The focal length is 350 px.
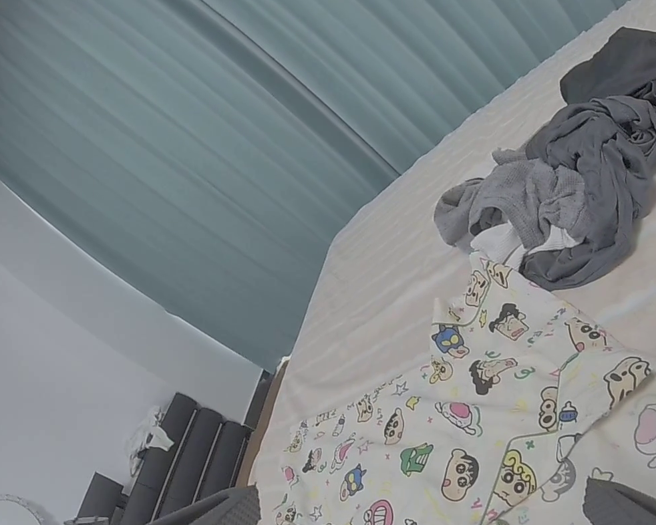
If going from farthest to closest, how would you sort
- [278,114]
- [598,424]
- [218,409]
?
[218,409] > [278,114] > [598,424]

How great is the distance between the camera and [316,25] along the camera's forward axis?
1263 mm

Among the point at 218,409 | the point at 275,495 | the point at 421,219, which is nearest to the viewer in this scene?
the point at 275,495

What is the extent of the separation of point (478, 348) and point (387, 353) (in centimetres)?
20.4

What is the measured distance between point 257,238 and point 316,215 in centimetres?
36.4

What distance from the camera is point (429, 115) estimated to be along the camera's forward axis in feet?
4.487

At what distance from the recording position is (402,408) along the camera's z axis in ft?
1.380

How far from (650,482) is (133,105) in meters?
2.070

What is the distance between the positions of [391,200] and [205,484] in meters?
1.822

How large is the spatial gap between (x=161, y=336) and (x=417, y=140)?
1.927m

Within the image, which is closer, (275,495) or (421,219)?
(275,495)

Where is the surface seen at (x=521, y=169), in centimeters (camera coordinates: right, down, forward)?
(23.6, -12.5, 39.0)

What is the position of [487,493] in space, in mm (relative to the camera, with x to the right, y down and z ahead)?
(134, 203, 240)

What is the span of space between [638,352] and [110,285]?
2.573 meters

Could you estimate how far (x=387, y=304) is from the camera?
2.204ft

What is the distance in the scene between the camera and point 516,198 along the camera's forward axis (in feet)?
1.195

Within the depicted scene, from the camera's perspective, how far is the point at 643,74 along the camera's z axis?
303 mm

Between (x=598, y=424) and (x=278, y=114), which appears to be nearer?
(x=598, y=424)

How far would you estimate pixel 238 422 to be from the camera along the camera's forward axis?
2153 mm

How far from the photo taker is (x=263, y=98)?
4.833ft

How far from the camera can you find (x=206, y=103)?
152.8 cm

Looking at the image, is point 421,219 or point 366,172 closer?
point 421,219

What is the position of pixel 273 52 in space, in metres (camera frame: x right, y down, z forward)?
(-0.251, -0.852, 1.354)
